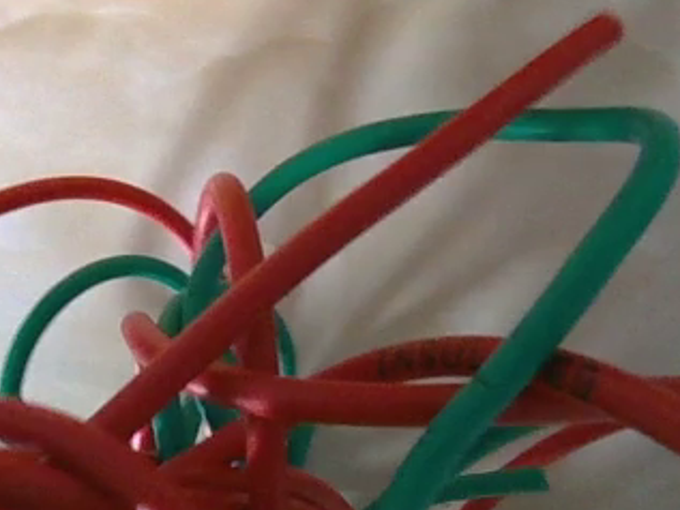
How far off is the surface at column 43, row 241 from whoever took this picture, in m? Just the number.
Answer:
0.135
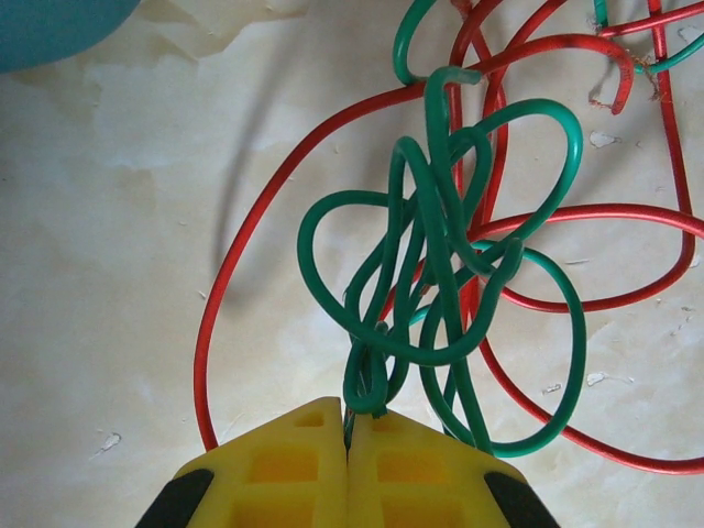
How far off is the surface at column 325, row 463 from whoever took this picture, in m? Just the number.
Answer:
0.067
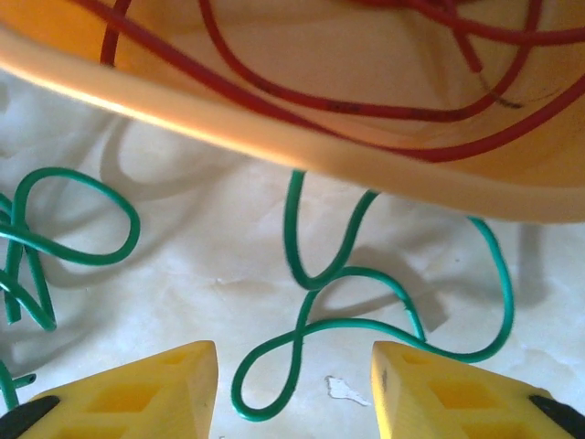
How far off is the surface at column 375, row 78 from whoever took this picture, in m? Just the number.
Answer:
0.114
